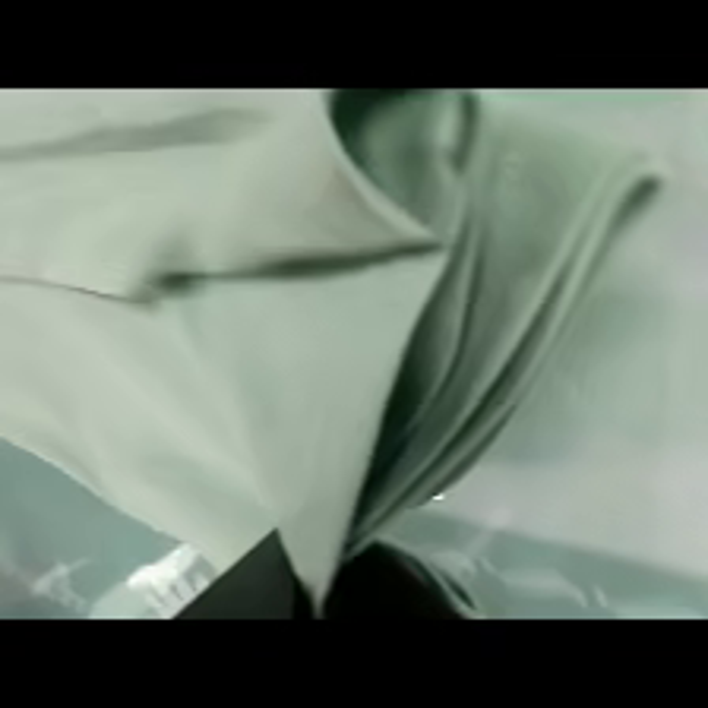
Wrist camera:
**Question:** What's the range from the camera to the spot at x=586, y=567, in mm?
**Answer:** Roughly 210 mm from the viewpoint.

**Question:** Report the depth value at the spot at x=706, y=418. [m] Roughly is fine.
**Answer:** 0.17 m or so.

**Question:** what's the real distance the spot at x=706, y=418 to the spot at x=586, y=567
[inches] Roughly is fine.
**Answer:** Roughly 2 in.

